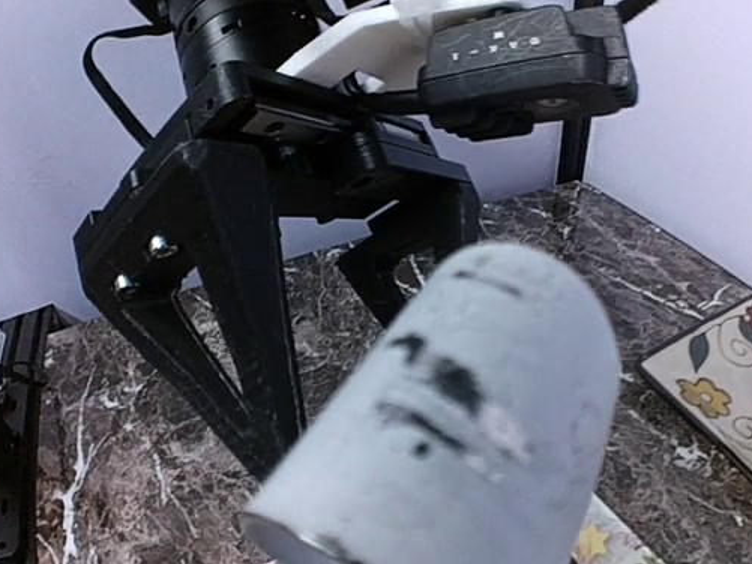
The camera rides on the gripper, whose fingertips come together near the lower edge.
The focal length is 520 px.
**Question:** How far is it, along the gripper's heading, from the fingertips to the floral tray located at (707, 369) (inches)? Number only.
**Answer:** 10.4

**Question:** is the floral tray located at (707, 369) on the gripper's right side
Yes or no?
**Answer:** Yes

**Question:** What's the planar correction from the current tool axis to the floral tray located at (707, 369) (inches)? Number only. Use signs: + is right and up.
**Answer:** [8.8, -6.1]

